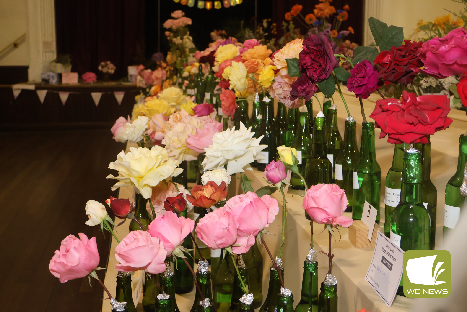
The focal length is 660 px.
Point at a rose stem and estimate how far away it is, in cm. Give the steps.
Location: (283, 220)
Endpoints: (279, 257), (283, 187)
Size in the image = √((283 - 279)² + (257 - 187)²) = 70 px
Real size ≈ 11.3 cm
Distance = focal length × real size / size in the image = 660 × 11.3 / 70 = 106.5 cm
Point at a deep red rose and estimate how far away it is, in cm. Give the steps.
Location: (411, 117)
Endpoints: (374, 122), (448, 112)
Size in the image = √((448 - 374)² + (122 - 112)²) = 75 px
Real size ≈ 10.5 cm
Distance = focal length × real size / size in the image = 660 × 10.5 / 75 = 92.4 cm
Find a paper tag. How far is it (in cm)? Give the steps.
Location: (386, 269)
Endpoints: (386, 304), (391, 232)
Size in the image = √((391 - 386)² + (304 - 232)²) = 72 px
Real size ≈ 11.3 cm
Distance = focal length × real size / size in the image = 660 × 11.3 / 72 = 103.6 cm
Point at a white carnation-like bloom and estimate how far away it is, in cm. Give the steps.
Location: (143, 168)
Endpoints: (106, 177), (176, 164)
Size in the image = √((176 - 106)² + (177 - 164)²) = 71 px
Real size ≈ 12.7 cm
Distance = focal length × real size / size in the image = 660 × 12.7 / 71 = 118.1 cm
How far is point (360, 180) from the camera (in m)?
1.392
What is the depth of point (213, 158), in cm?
124.1
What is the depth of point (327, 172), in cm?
152.0
